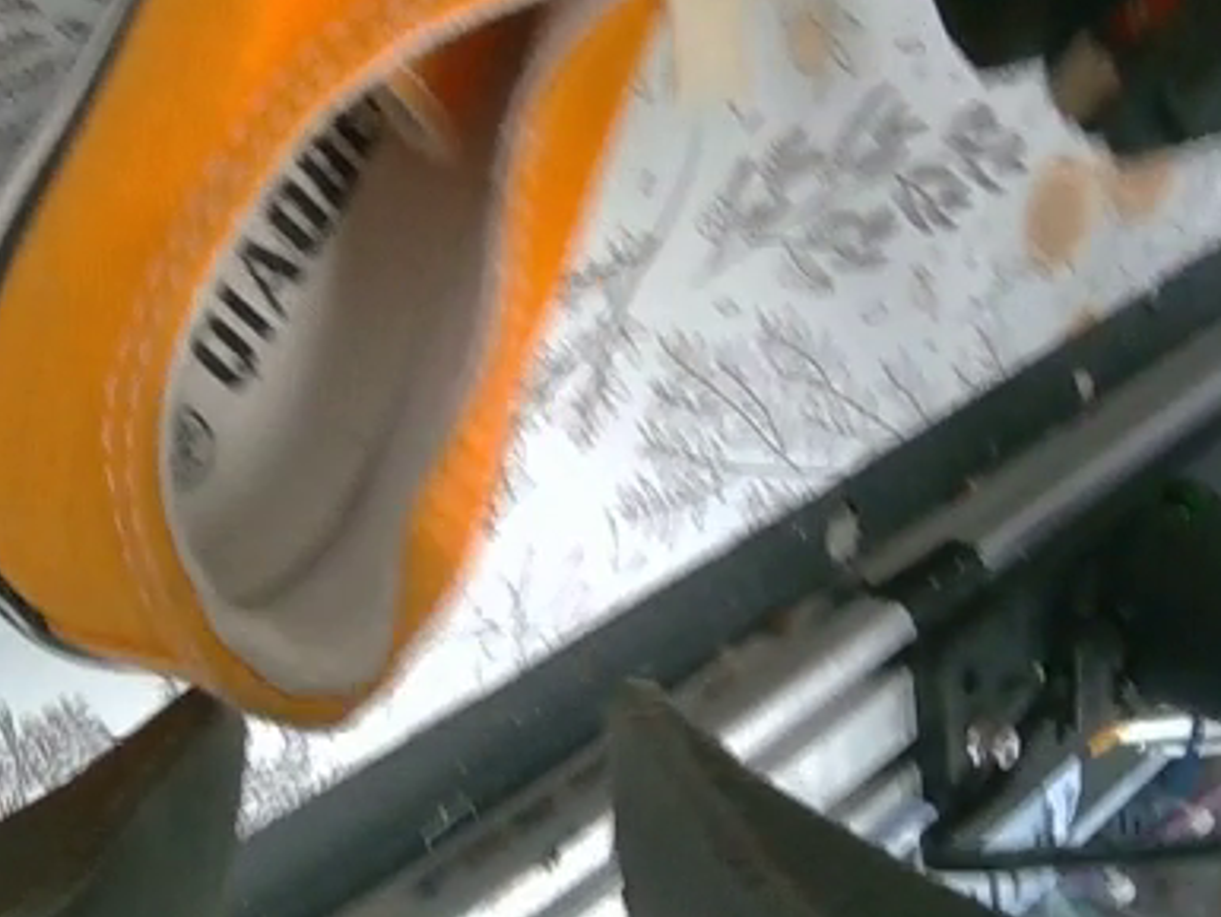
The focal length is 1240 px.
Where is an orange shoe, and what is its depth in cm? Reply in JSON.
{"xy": [236, 337], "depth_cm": 16.6}
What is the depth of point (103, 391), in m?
0.127
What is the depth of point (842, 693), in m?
0.301
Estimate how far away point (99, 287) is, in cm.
12.7
